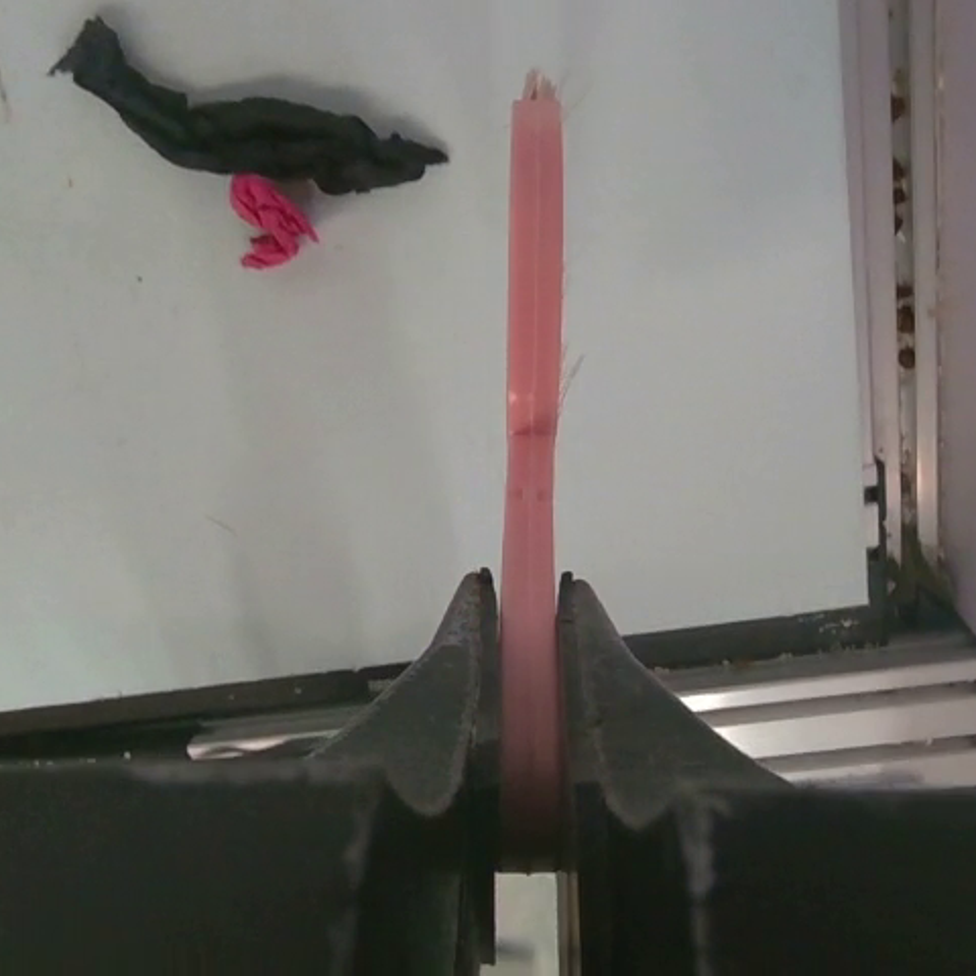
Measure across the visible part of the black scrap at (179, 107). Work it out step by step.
Physical span ≈ 13.3 cm
Edges: (57, 61), (386, 186)
Span in pixels = √((386 - 57)² + (186 - 61)²) = 352 px
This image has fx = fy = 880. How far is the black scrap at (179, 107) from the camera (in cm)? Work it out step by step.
Distance = focal length × physical span / span in pixels = 880 × 13.3 / 352 = 33.2 cm
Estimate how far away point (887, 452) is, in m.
0.395
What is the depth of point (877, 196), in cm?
34.2
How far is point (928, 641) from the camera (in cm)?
41.4
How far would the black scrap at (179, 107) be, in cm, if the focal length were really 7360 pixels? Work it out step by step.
Distance = focal length × physical span / span in pixels = 7360 × 13.3 / 352 = 278.1 cm
